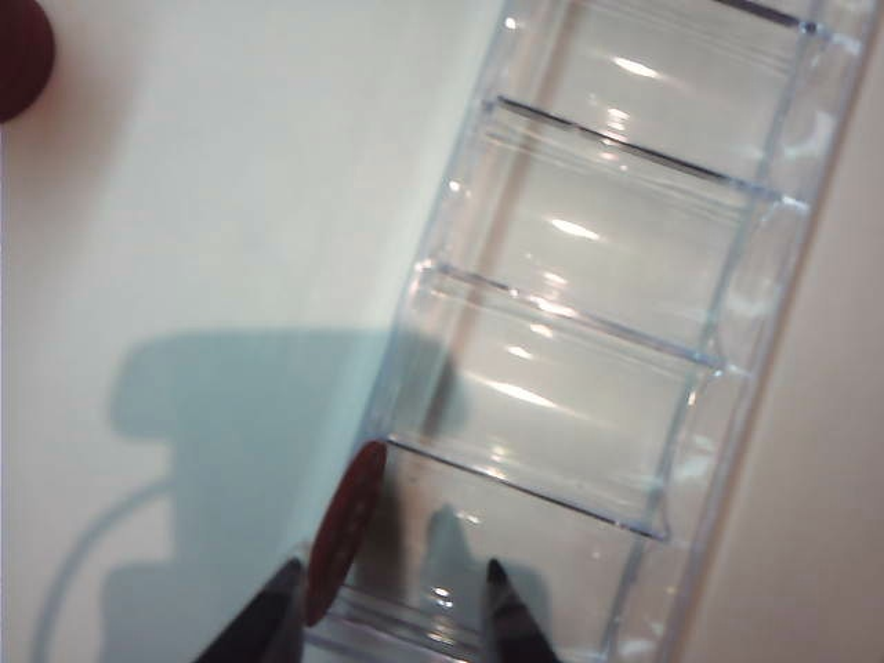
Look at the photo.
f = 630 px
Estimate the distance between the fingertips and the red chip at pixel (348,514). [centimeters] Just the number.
3.2
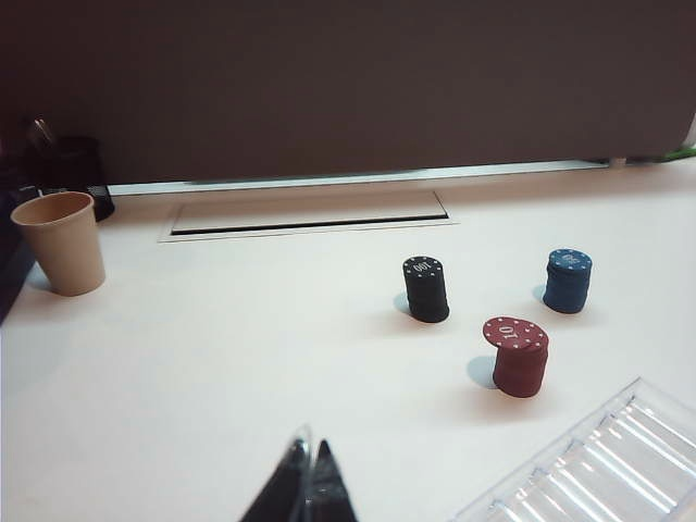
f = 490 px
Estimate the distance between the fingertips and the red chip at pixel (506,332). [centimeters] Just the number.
32.6
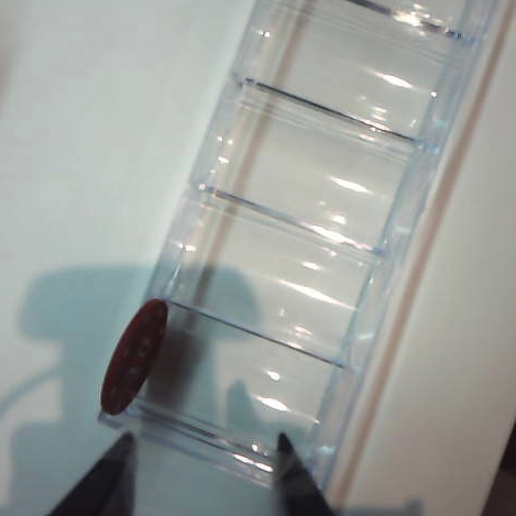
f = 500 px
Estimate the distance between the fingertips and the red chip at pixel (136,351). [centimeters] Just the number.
6.8
